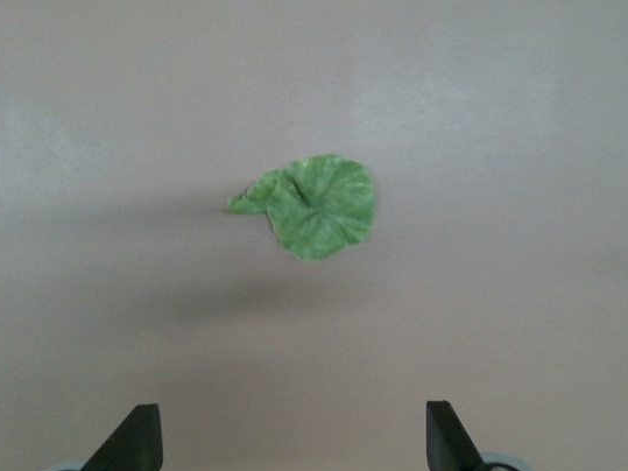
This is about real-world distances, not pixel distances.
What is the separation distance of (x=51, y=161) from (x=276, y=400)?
35.2cm

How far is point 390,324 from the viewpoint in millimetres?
486

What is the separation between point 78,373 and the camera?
1.689ft

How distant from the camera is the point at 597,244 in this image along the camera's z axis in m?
0.459

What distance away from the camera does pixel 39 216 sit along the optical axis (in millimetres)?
485

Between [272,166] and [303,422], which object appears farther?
[303,422]

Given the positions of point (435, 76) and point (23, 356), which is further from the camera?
point (23, 356)

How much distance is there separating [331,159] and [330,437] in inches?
12.39

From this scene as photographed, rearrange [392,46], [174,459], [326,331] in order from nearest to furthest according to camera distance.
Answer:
1. [392,46]
2. [326,331]
3. [174,459]

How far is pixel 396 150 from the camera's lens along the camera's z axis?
0.454m

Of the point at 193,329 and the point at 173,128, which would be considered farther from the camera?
the point at 193,329

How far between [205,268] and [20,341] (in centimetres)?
23.4

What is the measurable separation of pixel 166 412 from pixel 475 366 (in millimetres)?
355

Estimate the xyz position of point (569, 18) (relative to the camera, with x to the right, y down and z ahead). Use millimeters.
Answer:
(243, -207, 424)

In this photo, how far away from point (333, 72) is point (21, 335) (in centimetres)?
44.8

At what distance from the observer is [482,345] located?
19.07 inches

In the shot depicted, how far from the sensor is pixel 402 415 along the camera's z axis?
50.3 centimetres

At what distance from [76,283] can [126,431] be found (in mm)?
421

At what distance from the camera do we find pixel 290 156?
46.1 centimetres

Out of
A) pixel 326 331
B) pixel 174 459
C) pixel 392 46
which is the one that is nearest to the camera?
pixel 392 46

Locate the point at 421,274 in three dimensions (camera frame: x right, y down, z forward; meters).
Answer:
(0.114, 0.041, 0.475)

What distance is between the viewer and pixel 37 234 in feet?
1.603

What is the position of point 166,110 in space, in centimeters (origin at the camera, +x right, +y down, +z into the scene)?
(-14.9, -12.6, 45.9)
